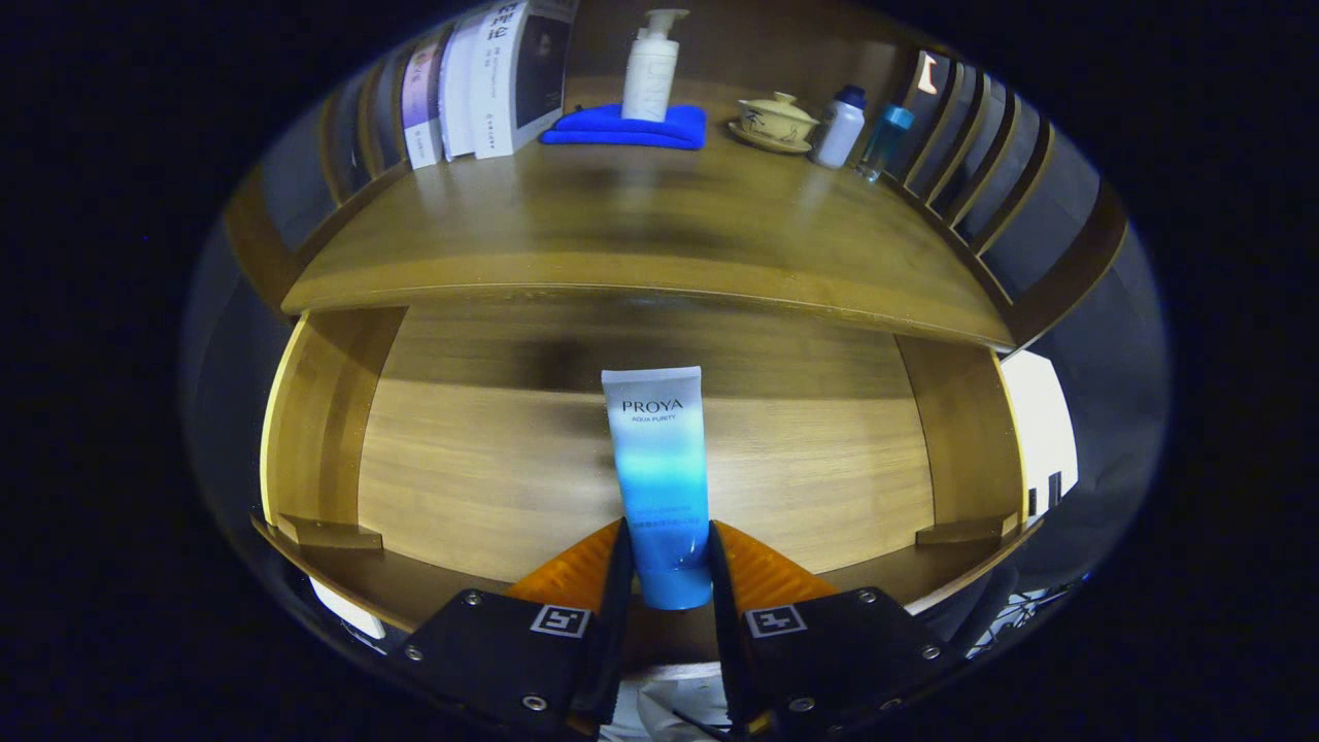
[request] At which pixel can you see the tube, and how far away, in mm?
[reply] x=660, y=474, 118 millimetres
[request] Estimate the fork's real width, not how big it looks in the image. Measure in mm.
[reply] not in frame
